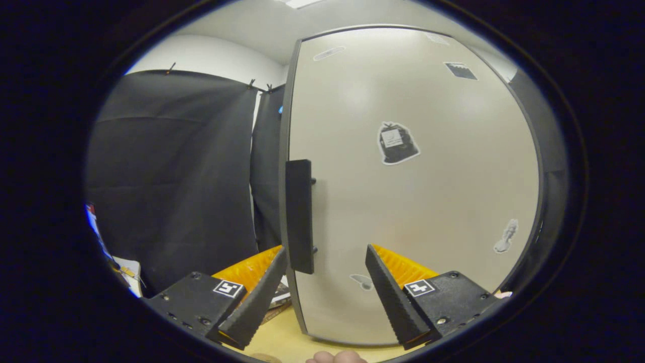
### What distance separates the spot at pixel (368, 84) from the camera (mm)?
The spot at pixel (368, 84) sits about 162 mm away.

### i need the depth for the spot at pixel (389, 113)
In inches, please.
Somewhere near 6.0 in.

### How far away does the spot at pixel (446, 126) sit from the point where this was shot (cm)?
Maybe 12.2 cm.

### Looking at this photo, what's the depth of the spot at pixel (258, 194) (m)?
0.757 m from the camera.

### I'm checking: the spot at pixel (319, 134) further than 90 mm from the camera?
Yes.

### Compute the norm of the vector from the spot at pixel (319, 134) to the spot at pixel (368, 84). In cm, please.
They're about 9.9 cm apart.

